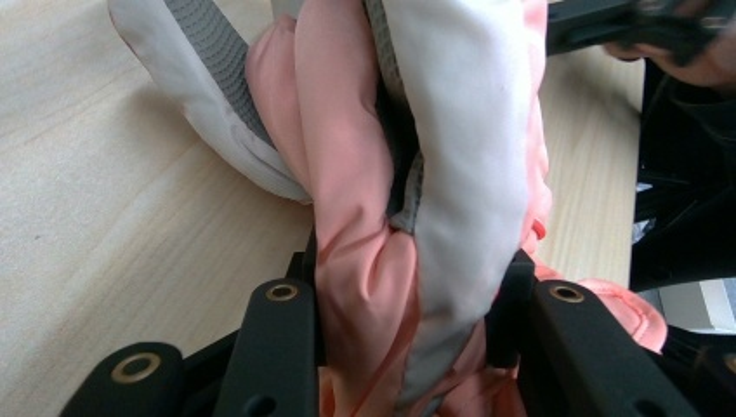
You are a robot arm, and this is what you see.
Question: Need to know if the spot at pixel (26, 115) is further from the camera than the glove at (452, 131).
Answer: yep

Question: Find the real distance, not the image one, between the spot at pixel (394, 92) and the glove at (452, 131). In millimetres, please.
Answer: Around 15 mm.

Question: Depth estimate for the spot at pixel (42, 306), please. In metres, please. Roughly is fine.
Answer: The depth is 0.09 m.

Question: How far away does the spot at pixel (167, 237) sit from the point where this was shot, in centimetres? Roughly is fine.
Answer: The depth is 11 cm.

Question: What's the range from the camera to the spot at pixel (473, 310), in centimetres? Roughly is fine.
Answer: 7 cm, roughly.

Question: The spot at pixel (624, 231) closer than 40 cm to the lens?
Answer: yep

